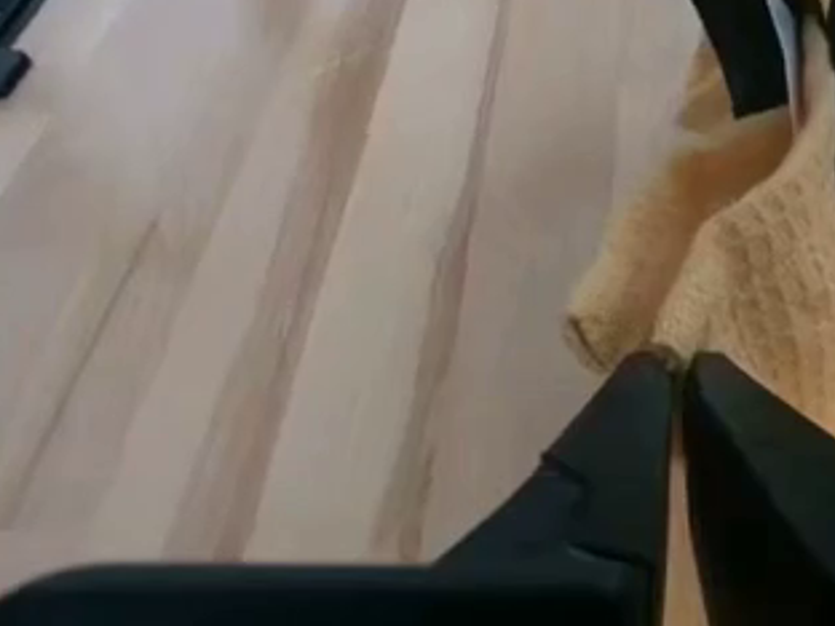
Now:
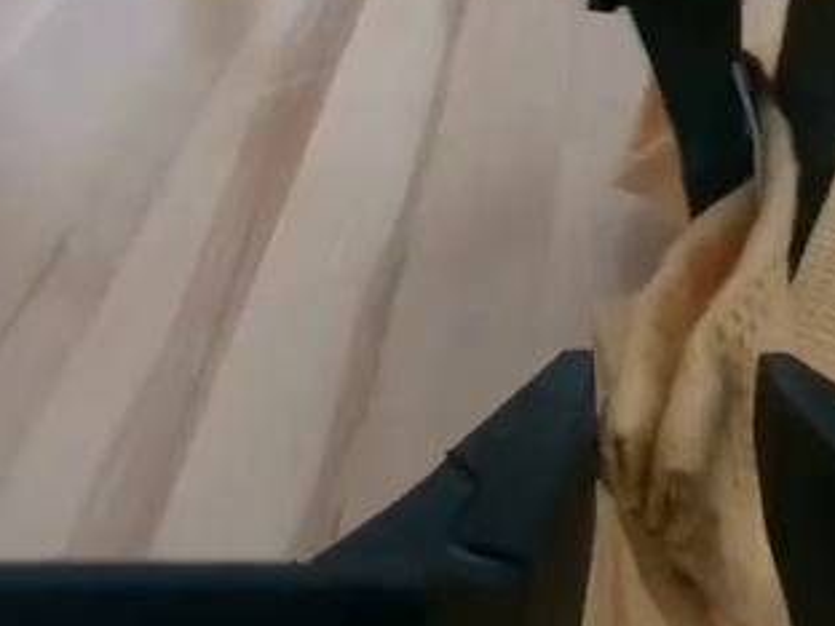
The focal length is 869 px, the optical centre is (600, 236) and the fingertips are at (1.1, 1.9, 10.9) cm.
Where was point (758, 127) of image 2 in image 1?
[794, 43]
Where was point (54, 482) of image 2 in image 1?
[168, 444]
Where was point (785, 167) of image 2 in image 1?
[826, 81]
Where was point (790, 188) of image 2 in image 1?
[832, 101]
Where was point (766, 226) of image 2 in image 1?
[805, 138]
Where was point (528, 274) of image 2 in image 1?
[593, 219]
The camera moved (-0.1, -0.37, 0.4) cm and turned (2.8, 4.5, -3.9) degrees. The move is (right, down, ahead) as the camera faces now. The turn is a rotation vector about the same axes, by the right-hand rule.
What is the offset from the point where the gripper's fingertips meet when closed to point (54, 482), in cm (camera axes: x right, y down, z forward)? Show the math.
Same point in image 1: (168, 444)
Lens distortion: small, but the shift is too small to rely on once the turn is undone
Depth ≈ 23.2 cm
Right of the camera ≈ -14.8 cm
Down from the camera ≈ 6.7 cm
From the fingertips = (right, down, depth) − fingertips = (-14.8, 6.7, 23.2) − (1.1, 1.9, 10.9) = (-15.9, 4.8, 12.3) cm
Would closing now pinch that exact spot? no
